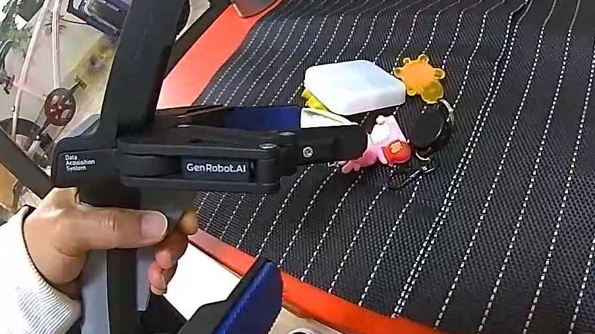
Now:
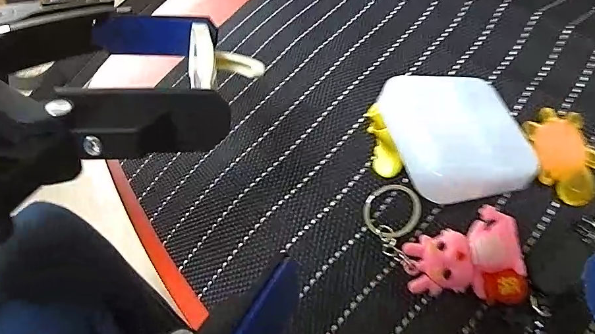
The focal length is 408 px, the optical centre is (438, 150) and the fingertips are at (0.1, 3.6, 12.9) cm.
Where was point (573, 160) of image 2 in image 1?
[426, 78]
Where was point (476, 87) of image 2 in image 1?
[362, 63]
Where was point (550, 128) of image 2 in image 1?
[409, 67]
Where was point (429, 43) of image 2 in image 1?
[336, 55]
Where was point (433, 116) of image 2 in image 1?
[334, 77]
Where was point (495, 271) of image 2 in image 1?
[387, 143]
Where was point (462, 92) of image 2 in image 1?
[353, 65]
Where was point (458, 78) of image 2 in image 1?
[351, 61]
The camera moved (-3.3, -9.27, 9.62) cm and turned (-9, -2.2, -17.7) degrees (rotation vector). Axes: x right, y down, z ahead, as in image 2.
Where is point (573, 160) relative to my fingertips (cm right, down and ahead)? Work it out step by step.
In image 1: (426, 78)
Lens distortion: small
With the camera's turn undone = (426, 78) rotated by (9, 2.2, 17.7) degrees = (475, 13)
Disparity in y = 13 - 160 = -147 px
Pixels from centre = 13 - 150 = -137 px
Depth = (focal length · move down - pixels from centre · move ahead) / disparity = (408 · (-9.27) - (-137) · 9.62) / (-147) = (-3782.16 - (-1317.94)) / (-147) = -2464.22 / (-147) = 16.8 cm
Right of the camera ≈ 5.8 cm
Down from the camera ≈ 0.4 cm
From the fingertips = (right, down, depth) - fingertips = (5.8, 0.4, 16.8) - (0.1, 3.6, 12.9) = (5.7, -3.2, 3.9) cm
If I closed now, would that point be between the fingertips? no
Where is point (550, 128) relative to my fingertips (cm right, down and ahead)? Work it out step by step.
In image 1: (409, 67)
Lens distortion: small
With the camera's turn undone = (409, 67) rotated by (9, 2.2, 17.7) degrees = (461, -4)
Disparity in y = -4 - 128 = -132 px
Pixels from centre = -4 - 150 = -154 px
Depth = (focal length · move down - pixels from centre · move ahead) / disparity = (408 · (-9.27) - (-154) · 9.62) / (-132) = (-3782.16 - (-1481.48)) / (-132) = -2300.68 / (-132) = 17.4 cm
Right of the camera = (x - centre x) · depth / focal length = (550 - 438) · 17.4 / 408 = 4.8 cm
Down from the camera = (y - centre y) · depth / focal length = (128 - 150) · 17.4 / 408 = -0.9 cm
From the fingertips = (right, down, depth) - fingertips = (4.8, -0.9, 17.4) - (0.1, 3.6, 12.9) = (4.7, -4.5, 4.5) cm
If I closed now, would that point be between the fingertips? no
